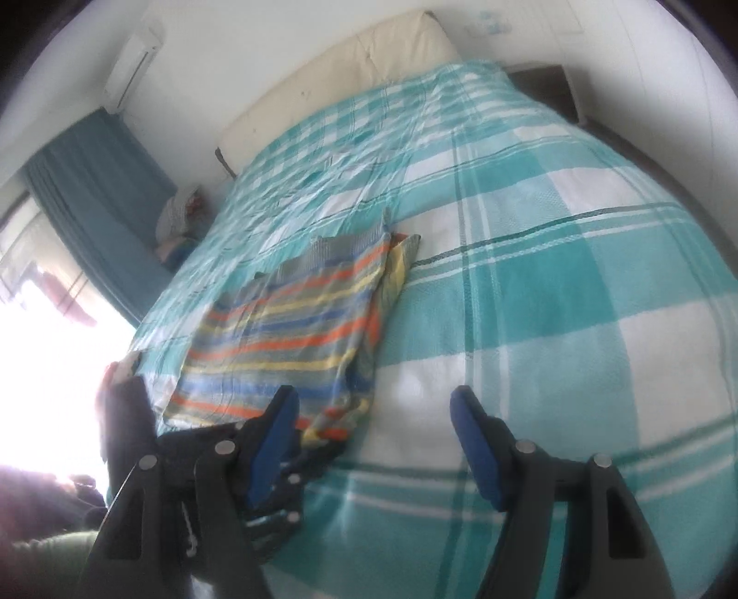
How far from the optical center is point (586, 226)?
16.1 centimetres

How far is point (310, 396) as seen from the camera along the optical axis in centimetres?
22.2

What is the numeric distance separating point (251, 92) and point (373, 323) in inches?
77.19

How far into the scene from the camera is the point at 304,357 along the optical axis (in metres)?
0.258

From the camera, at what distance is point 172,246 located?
181.6 cm

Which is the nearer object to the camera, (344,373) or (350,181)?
(344,373)

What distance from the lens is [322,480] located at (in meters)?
0.171

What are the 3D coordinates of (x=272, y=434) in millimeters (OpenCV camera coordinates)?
(-33, 39, 84)

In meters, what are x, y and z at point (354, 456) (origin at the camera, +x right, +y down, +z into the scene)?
(-0.012, 0.094, 0.173)

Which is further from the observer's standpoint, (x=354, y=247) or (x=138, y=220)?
(x=138, y=220)

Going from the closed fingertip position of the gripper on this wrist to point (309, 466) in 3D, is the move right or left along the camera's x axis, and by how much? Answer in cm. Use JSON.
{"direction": "left", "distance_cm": 4.4}

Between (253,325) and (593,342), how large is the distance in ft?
1.190

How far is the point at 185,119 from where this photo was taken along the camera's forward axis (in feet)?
4.726

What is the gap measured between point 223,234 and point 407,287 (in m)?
1.264

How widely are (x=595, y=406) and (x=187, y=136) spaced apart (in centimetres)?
261.2

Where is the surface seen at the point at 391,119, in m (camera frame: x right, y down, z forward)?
(0.073, -0.720, 0.856)

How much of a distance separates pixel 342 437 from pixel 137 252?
232.7cm

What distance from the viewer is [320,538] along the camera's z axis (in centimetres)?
14.0

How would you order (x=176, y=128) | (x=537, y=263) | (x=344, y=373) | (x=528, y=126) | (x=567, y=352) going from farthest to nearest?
(x=176, y=128) → (x=528, y=126) → (x=344, y=373) → (x=537, y=263) → (x=567, y=352)

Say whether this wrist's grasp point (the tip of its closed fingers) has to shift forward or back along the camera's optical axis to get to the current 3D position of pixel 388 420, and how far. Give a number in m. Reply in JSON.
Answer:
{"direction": "forward", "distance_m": 0.049}

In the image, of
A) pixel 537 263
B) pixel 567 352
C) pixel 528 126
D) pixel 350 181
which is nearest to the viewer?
pixel 567 352

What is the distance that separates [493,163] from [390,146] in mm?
390

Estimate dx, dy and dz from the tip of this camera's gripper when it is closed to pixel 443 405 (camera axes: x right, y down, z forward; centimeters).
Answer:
(4.3, 1.8, 3.4)

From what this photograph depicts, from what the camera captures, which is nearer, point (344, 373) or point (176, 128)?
point (344, 373)

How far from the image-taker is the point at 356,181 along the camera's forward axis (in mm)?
487

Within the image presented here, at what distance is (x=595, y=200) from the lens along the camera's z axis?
16.7cm

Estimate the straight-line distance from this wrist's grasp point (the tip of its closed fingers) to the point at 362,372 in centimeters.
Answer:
8.4
